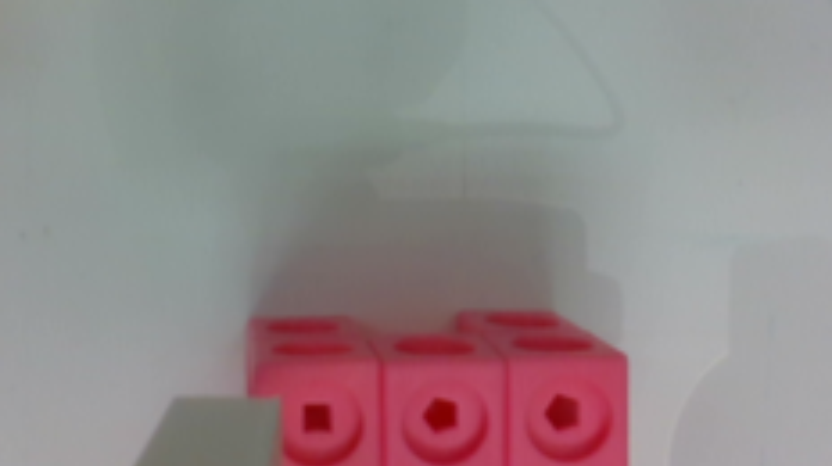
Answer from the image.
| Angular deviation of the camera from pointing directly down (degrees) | 12 deg |
